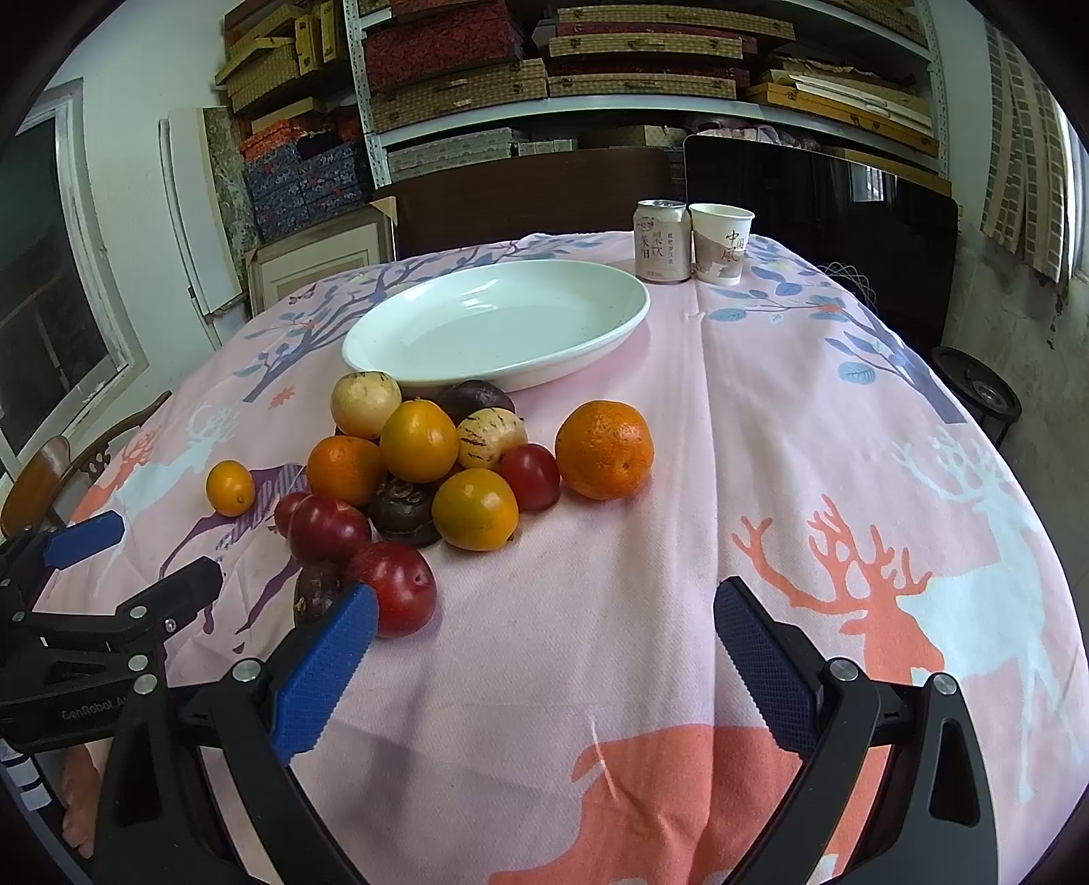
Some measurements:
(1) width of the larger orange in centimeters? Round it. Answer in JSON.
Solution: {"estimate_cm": 5}
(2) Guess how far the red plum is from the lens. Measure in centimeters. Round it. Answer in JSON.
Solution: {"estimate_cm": 14}
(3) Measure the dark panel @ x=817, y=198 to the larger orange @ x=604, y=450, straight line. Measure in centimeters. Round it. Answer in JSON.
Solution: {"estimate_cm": 119}
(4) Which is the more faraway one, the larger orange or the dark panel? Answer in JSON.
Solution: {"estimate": "dark panel"}
